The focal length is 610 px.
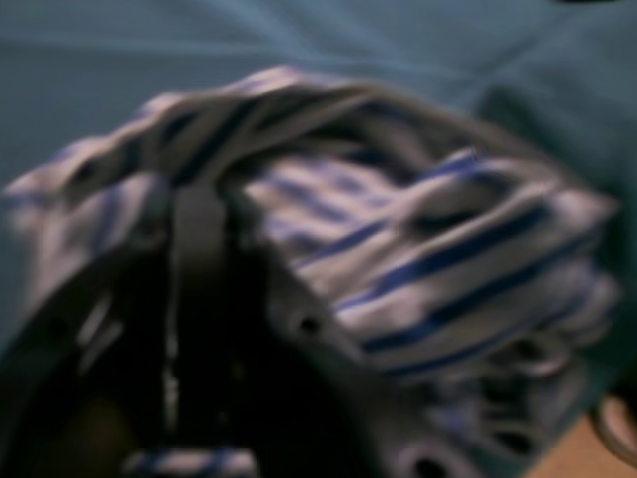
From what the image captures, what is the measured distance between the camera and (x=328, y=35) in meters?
0.364

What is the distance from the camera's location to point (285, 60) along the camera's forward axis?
0.348 metres

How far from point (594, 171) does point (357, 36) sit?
0.148m

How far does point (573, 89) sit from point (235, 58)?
0.632ft

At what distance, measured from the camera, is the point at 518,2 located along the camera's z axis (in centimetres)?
40.9

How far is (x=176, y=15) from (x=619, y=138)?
256 millimetres

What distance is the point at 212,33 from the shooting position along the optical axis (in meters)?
0.345

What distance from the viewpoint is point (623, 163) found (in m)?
0.368

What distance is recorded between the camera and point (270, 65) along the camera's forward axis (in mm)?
344

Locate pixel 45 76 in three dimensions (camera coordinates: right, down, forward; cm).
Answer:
(-14.4, -8.7, 30.5)

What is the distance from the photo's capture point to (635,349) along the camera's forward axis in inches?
13.11

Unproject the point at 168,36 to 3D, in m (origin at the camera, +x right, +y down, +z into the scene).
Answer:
(-0.084, -0.113, 0.336)

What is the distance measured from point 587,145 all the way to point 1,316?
318 mm

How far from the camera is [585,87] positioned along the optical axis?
387 mm

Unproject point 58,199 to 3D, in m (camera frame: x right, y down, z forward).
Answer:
(-0.078, -0.012, 0.173)

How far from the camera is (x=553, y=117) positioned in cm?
37.1

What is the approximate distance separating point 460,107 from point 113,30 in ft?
0.644
